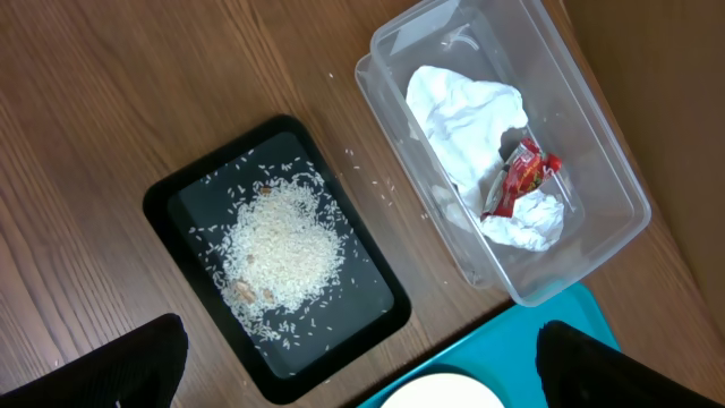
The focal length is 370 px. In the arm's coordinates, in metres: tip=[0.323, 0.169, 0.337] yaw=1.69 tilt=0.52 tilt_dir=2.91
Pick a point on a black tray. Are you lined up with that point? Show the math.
Black tray: pixel (187, 200)
Spot straight below the gripper: (306, 243)
Error right in the picture ≈ -0.132 m
Error up in the picture ≈ 0.049 m
Picture right, in the arm's axes = (cos(yaw), sin(yaw)) = (cos(1.69), sin(1.69)) = (-0.119, 0.993)
Picture up, in the arm's axes = (-sin(yaw), cos(yaw)) = (-0.993, -0.119)
Move = error right · picture right + error up · picture up = -0.132 · (-0.119, 0.993) + 0.049 · (-0.993, -0.119) = (-0.033, -0.137) m
Target = tip + move = (0.323, 0.169) + (-0.033, -0.137) = (0.290, 0.032) m
Distance to move = √((-0.033)² + (-0.137)²) = 0.141 m
Lined up (within 0.02 m)? 0.141 ≥ 0.02, so no
